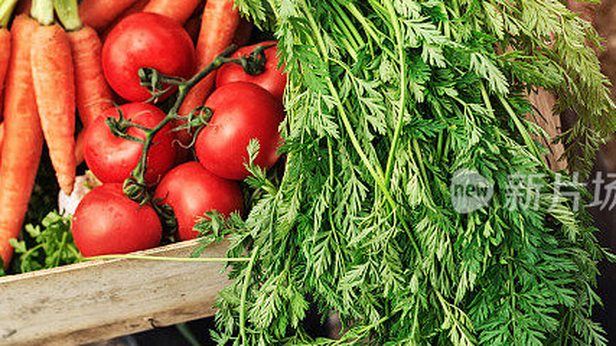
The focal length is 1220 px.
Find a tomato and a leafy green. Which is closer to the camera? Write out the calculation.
Tomato: at (238, 130), depth ~ 78.2 cm
Leafy green: at (391, 153), depth ~ 70.4 cm
Compare the depths: 70.4 < 78.2
Closer to the camera: leafy green
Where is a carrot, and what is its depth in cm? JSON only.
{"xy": [16, 143], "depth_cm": 96.0}
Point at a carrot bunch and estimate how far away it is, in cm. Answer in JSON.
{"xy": [32, 58], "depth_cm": 90.7}
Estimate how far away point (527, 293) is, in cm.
70.0
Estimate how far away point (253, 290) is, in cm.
73.4
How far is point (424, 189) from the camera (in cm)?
70.2
